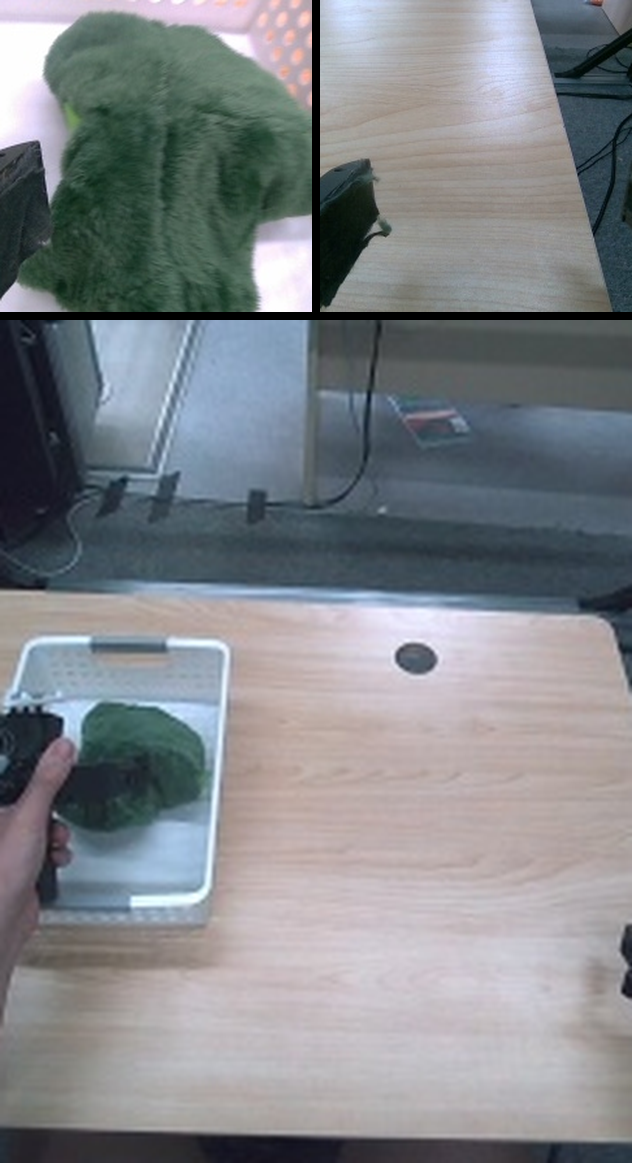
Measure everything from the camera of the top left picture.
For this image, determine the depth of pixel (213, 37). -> 165 millimeters.
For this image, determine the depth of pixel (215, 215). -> 122 millimeters.
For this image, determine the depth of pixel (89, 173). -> 117 millimeters.
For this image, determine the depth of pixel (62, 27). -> 217 millimeters.
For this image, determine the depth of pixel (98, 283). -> 113 millimeters.
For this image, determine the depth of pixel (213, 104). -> 128 millimeters.
